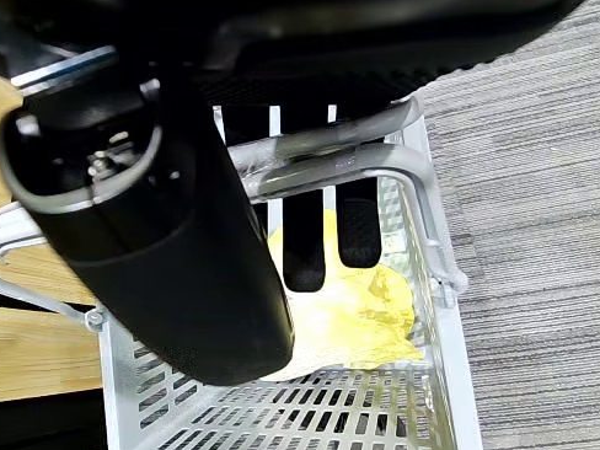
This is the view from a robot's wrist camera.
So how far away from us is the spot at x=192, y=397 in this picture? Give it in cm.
36.9 centimetres
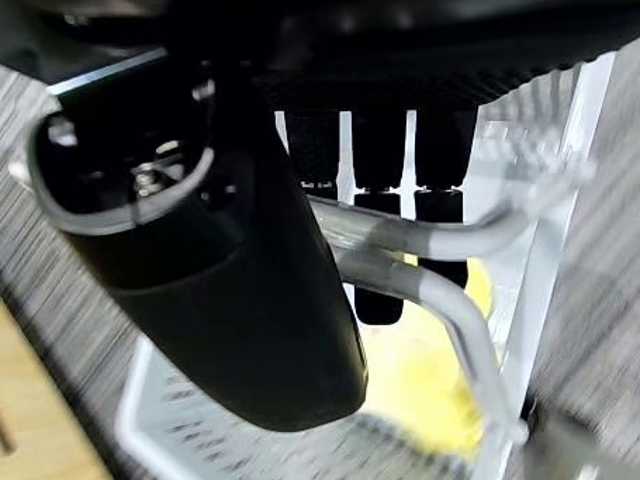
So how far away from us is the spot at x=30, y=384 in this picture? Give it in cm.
89.6 centimetres
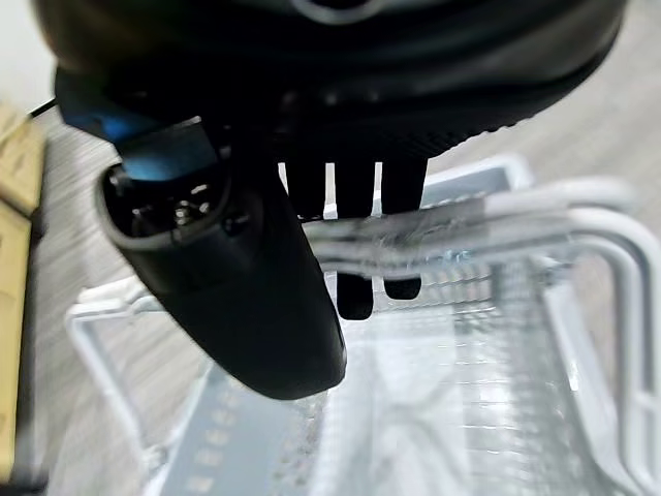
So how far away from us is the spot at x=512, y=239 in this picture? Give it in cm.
12.7 centimetres
